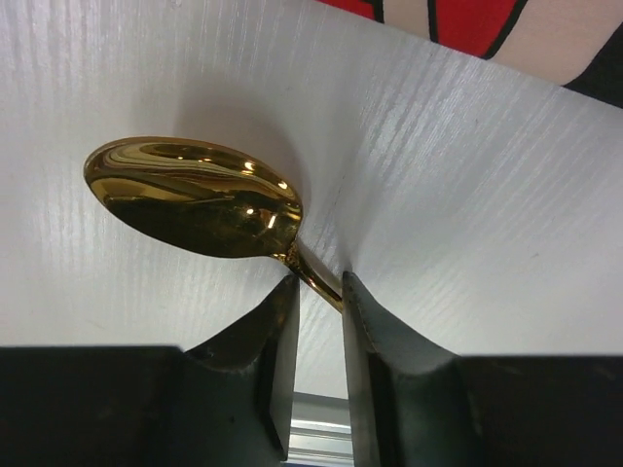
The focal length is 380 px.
The spot at (x=171, y=161) nearer to the lens than the spot at (x=60, y=282)?
yep
Work out how far the spot at (x=164, y=122) is from the spot at (x=258, y=118). In cm, please. Reply in plain English.
The 3D distance between the spot at (x=164, y=122) and the spot at (x=258, y=118) comes to 2.6 cm.
Quick one: depth of the spot at (x=258, y=118), in cm? Reply in plain English.
The spot at (x=258, y=118) sits 10.3 cm from the camera.
Distance, the spot at (x=60, y=282) to the spot at (x=237, y=144), in cm? Reply in plain English.
In the real scene, the spot at (x=60, y=282) and the spot at (x=237, y=144) are separated by 9.3 cm, point to point.
How far is the spot at (x=534, y=153) from where the picture was taken, in cm? Reply in plain English.
Measured from the camera, the spot at (x=534, y=153) is 11.1 cm away.
Where along the depth axis is the spot at (x=244, y=45), counting from the camera, in cm? Reply in plain English.
The range from the camera to the spot at (x=244, y=45) is 9.0 cm.
